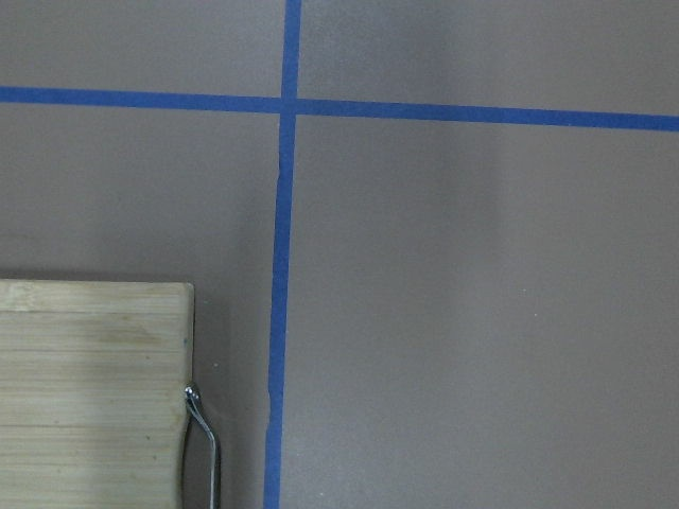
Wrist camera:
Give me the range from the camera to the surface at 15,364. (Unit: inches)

Roughly 11.5 inches

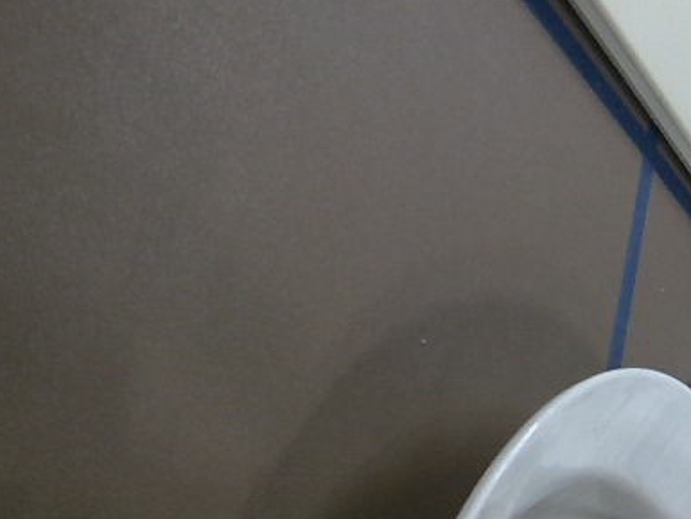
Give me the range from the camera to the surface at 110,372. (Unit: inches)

Roughly 6.1 inches

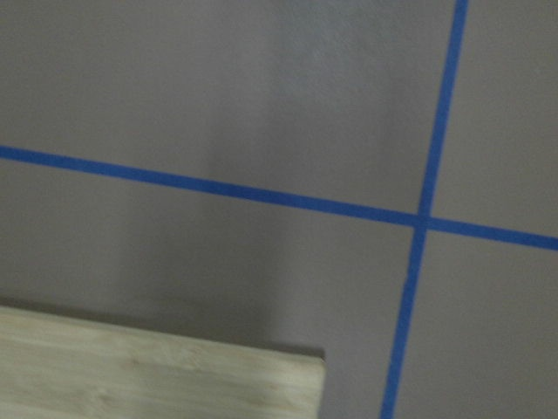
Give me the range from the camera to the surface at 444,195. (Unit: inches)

Roughly 12.5 inches

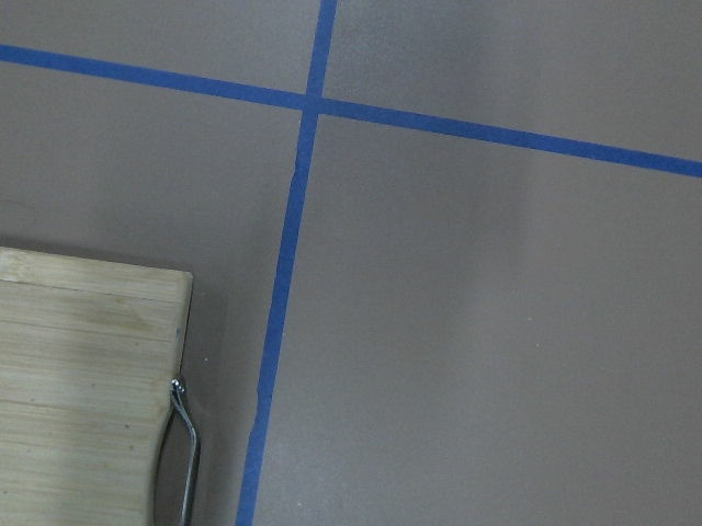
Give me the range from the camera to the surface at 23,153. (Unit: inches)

Roughly 12.3 inches

